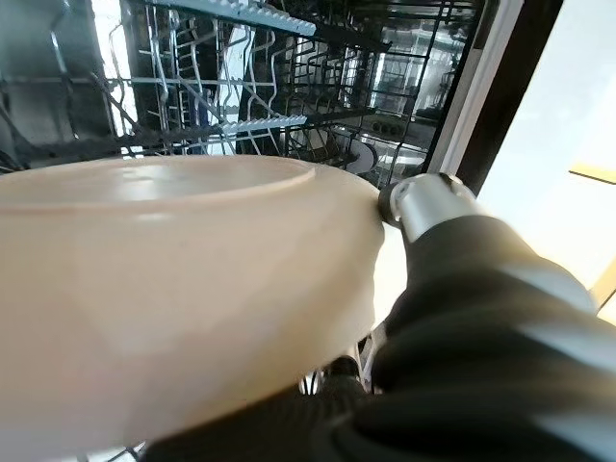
Compute the depth of the surface at (438, 165) in camera coordinates.
About 27.3 centimetres.

